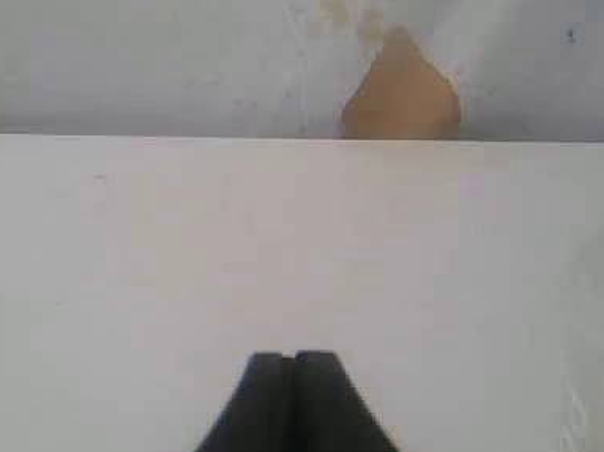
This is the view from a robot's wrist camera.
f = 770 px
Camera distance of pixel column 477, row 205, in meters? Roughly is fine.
Approx. 0.57 meters
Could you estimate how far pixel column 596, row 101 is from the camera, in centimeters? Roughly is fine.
Approx. 72 centimeters
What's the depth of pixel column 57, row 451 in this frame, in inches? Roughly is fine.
Approx. 14 inches
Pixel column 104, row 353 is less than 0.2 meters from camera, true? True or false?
False
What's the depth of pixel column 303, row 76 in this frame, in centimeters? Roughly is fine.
Approx. 71 centimeters
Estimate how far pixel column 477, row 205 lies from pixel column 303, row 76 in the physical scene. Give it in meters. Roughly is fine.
Approx. 0.23 meters
